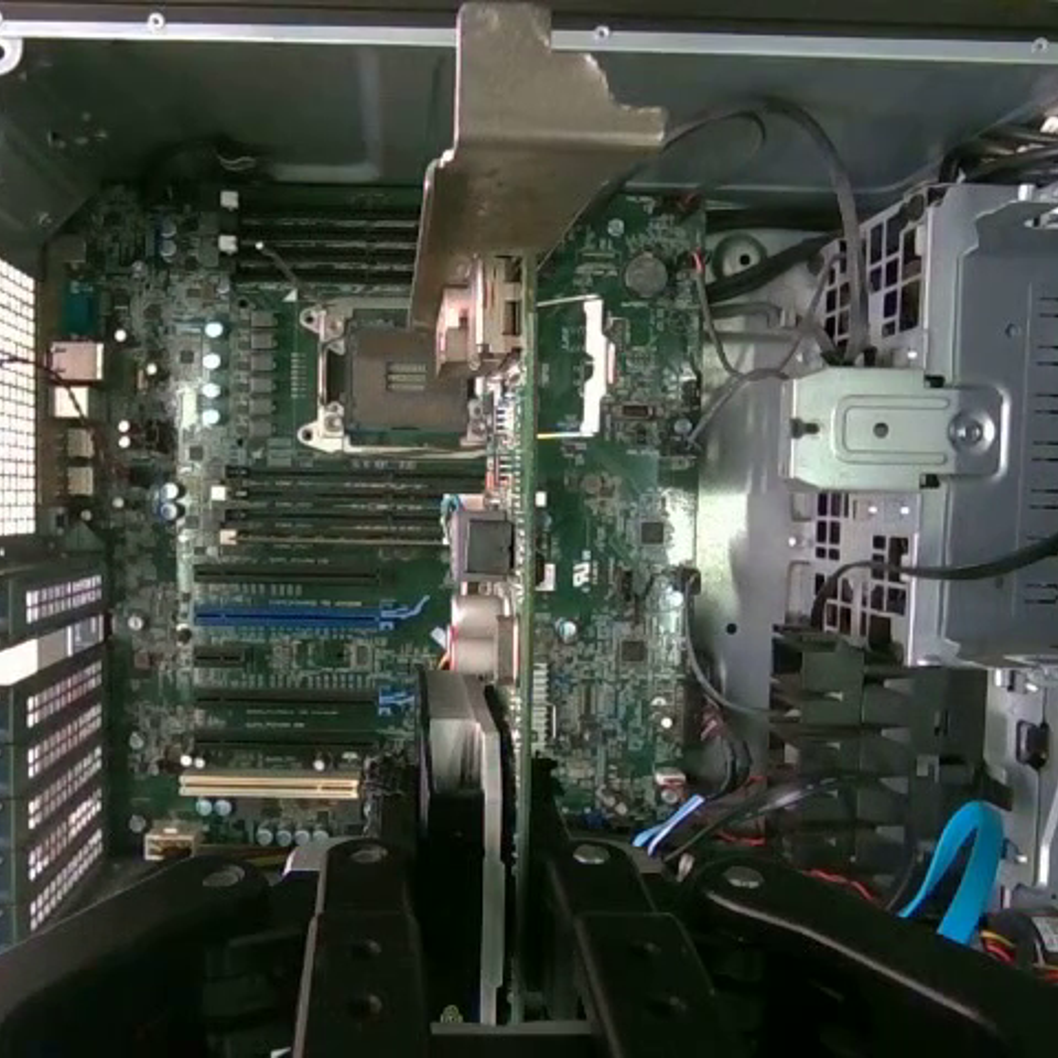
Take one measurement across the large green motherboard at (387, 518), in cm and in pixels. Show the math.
Real span ≈ 29.4 cm
Edges: (90, 523), (694, 514)
Span in the image = √((694 - 90)² + (523 - 514)²) = 604 px
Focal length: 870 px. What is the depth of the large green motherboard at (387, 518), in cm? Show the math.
Depth = focal length · real span / span in the image = 870 · 29.4 / 604 = 42.3 cm
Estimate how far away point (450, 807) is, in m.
0.12
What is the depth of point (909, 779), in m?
0.35
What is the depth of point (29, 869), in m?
0.33
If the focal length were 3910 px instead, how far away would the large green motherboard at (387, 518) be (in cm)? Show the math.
Depth = focal length · real span / span in the image = 3910 · 29.4 / 604 = 190.3 cm
